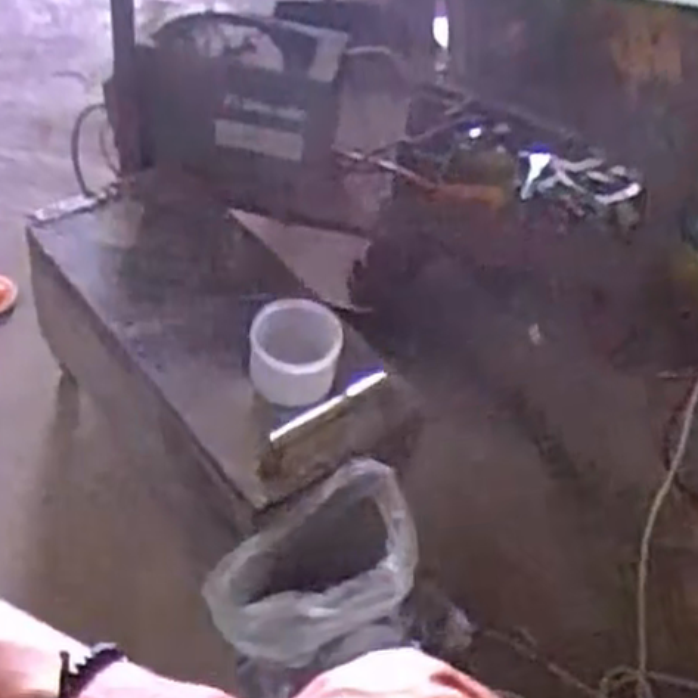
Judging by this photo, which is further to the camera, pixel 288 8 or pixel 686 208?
pixel 288 8

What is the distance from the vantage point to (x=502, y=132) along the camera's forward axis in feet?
6.071

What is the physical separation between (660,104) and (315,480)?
0.800 m

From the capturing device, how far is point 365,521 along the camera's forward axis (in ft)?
4.382

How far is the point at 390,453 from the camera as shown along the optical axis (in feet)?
4.690

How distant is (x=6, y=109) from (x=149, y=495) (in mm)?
927

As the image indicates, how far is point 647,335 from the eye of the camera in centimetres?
189.0

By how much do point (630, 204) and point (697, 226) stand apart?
11.7cm

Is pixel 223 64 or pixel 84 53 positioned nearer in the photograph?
pixel 223 64

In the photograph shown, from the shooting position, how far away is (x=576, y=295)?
191.1cm

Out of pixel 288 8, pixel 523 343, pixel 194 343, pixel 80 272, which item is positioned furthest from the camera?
pixel 288 8

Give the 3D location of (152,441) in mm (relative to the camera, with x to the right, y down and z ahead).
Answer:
(-310, 146, 1685)

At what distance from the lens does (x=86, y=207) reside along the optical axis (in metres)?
1.615

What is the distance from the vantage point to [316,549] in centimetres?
133.3

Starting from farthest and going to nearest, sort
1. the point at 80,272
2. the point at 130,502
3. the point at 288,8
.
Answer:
the point at 288,8, the point at 130,502, the point at 80,272

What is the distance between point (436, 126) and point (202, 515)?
29.77 inches

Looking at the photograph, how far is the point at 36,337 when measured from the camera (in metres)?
1.801

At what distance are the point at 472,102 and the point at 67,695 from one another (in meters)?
1.610

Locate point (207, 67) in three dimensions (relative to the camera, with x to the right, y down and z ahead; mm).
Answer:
(-217, -431, 1636)

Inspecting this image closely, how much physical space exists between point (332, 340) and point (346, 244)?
1.718 feet

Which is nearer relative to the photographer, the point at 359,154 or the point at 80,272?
the point at 80,272

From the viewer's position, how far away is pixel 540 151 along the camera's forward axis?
186.0cm

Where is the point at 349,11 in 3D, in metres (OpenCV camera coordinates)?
(-0.002, -0.746, 2.382)
